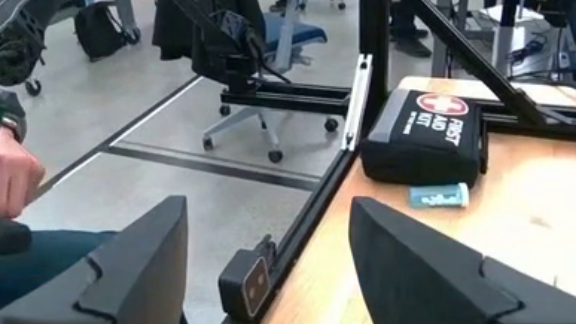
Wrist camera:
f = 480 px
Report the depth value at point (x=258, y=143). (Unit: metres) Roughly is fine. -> approx. 2.48 metres
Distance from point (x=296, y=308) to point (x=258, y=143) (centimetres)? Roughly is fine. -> approx. 203 centimetres
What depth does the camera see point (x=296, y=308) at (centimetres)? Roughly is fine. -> approx. 47 centimetres
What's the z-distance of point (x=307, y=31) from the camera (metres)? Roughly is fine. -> approx. 2.24 metres
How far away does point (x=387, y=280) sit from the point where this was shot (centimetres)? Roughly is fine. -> approx. 9 centimetres
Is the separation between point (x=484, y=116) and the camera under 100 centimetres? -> yes
